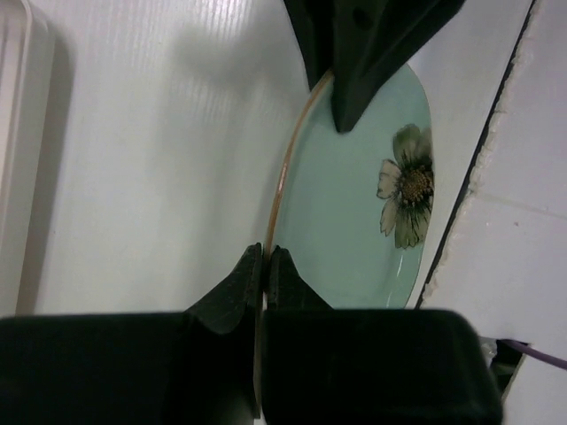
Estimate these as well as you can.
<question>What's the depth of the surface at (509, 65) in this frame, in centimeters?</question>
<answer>Approximately 26.4 centimeters.</answer>
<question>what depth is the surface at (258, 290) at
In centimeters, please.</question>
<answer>Approximately 9.6 centimeters.</answer>
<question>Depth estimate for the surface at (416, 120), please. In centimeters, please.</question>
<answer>Approximately 24.7 centimeters.</answer>
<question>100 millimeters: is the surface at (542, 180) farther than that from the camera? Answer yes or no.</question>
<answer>Yes.</answer>
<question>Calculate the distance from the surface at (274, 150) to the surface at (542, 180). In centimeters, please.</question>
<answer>Approximately 22.7 centimeters.</answer>
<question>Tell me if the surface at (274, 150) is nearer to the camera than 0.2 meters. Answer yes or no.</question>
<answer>No.</answer>
